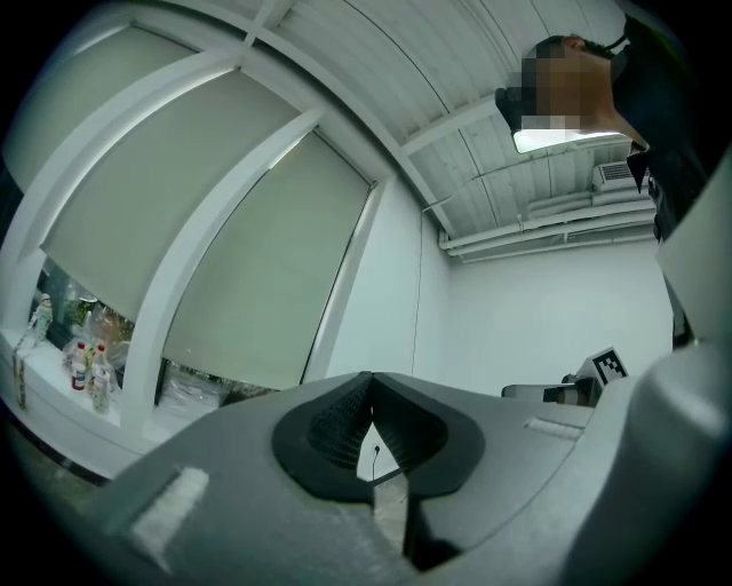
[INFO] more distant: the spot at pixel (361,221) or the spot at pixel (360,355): spot at pixel (361,221)
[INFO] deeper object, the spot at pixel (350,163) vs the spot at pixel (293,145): spot at pixel (350,163)
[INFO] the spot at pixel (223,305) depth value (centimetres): 64.3
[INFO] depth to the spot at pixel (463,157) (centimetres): 117.4
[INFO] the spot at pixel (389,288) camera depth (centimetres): 115.8
